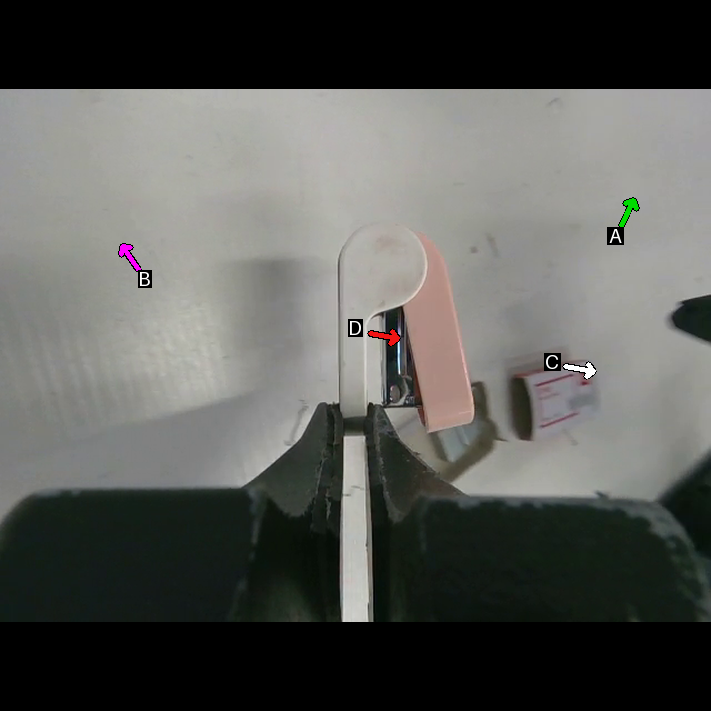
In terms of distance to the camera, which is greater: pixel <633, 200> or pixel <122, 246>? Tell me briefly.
I think pixel <633, 200>.
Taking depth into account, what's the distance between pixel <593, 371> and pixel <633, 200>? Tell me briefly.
~14.5 cm
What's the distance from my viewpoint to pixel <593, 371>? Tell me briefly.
I'd estimate 31.1 cm.
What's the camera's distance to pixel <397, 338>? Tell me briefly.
The camera is 13.3 cm from pixel <397, 338>.
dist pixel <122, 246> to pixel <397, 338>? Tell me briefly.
Straight line: 10.1 cm.
